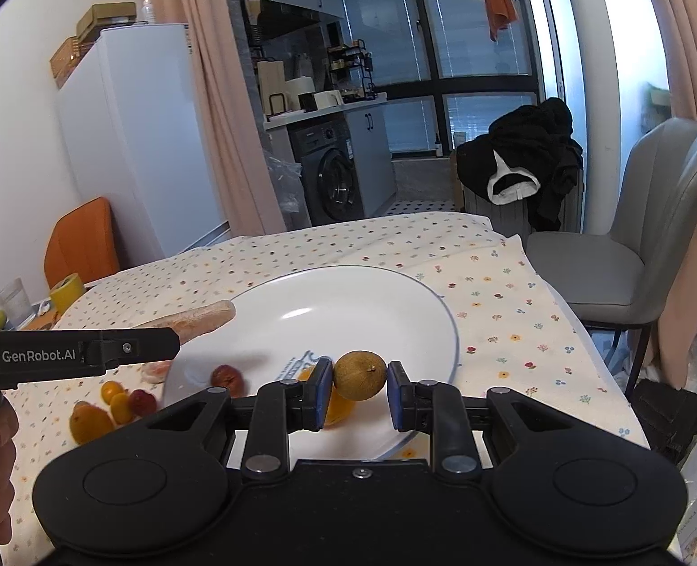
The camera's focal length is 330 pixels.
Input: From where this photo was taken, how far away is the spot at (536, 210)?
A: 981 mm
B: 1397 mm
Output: A
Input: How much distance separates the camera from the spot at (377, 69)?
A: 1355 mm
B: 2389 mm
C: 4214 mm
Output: B
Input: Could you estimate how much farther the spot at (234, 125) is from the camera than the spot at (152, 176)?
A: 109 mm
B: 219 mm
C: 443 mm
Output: B
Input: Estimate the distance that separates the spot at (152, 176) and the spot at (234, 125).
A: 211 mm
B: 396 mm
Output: B
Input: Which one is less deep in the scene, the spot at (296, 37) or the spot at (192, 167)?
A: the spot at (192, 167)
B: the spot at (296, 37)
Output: A
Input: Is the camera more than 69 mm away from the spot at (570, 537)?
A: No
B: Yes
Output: A
